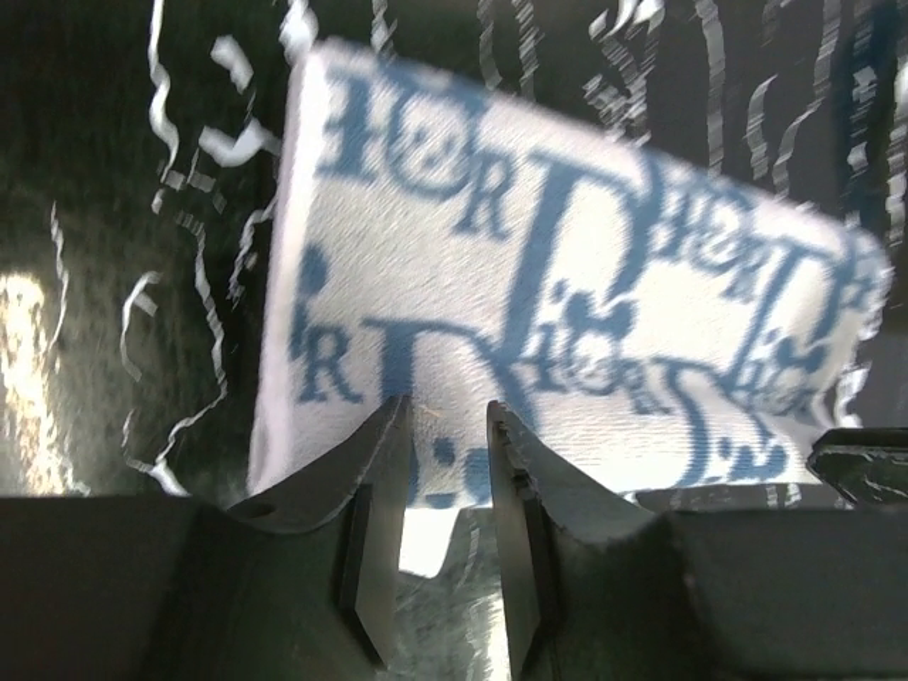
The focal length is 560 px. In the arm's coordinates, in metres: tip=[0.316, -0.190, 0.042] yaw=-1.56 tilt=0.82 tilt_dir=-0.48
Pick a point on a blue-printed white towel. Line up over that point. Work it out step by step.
Blue-printed white towel: pixel (477, 251)
Going straight down, the gripper lands at: (436, 409)
Error right in the picture ~ 0.013 m
Error up in the picture ~ 0.044 m
Picture right, in the arm's axes = (cos(yaw), sin(yaw)) = (cos(-1.56), sin(-1.56)) = (0.011, -1.000)
Picture up, in the arm's axes = (-sin(yaw), cos(yaw)) = (1.000, 0.011)
Move = error right * picture right + error up * picture up = 0.013 * (0.011, -1.000) + 0.044 * (1.000, 0.011) = (0.044, -0.013) m
New position = tip + move = (0.316, -0.190) + (0.044, -0.013) = (0.360, -0.203) m
Distance to move = sqrt(0.044**2 + (-0.013)**2) = 0.046 m
Lined up before the move (within 0.02 m)? 0.046 >= 0.02, so no
